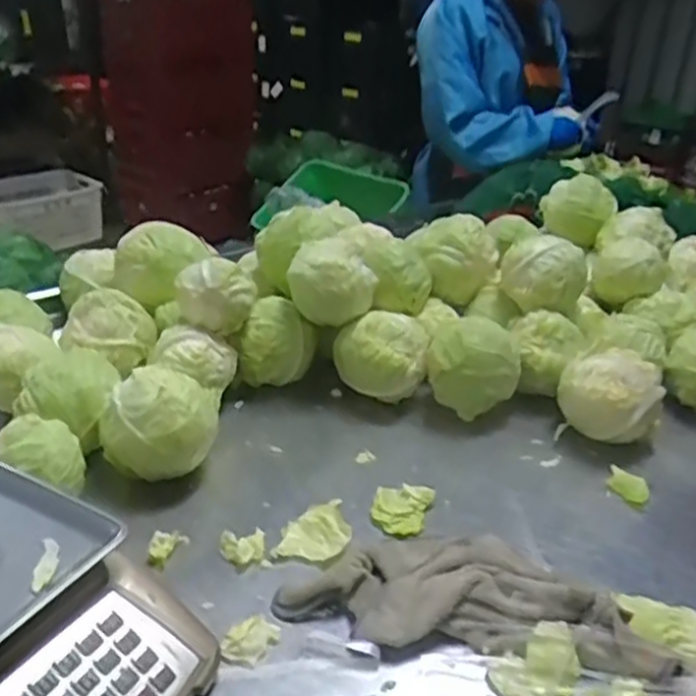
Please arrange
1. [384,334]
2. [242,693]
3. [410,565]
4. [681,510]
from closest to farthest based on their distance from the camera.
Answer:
[242,693]
[410,565]
[681,510]
[384,334]

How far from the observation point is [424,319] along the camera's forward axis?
1050mm

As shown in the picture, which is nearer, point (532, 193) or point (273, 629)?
point (273, 629)

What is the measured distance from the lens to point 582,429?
91.0 centimetres

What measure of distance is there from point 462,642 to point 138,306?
62.7 centimetres

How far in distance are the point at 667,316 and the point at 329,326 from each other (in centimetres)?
53.7

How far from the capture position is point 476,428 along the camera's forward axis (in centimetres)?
100.7

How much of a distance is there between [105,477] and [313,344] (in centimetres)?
34.3

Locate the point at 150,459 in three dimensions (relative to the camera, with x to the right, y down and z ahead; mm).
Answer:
(-209, 119, 760)

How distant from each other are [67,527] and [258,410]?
0.41m

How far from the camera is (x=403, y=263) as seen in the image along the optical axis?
995 millimetres

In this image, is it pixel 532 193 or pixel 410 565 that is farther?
pixel 532 193

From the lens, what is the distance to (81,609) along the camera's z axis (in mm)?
562

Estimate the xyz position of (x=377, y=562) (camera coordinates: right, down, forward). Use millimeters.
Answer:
(29, 209, 695)

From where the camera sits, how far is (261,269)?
1111 millimetres

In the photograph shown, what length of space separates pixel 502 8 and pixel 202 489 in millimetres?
1604

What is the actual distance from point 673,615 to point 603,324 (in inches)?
18.09

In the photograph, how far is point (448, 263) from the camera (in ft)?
3.47

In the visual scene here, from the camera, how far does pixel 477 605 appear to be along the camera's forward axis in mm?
633

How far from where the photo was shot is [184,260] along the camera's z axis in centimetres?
105.4

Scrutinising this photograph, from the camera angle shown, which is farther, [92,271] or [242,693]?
[92,271]

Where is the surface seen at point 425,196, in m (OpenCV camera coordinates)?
(0.250, -0.492, 2.318)

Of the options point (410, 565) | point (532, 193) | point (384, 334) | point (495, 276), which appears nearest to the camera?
point (410, 565)
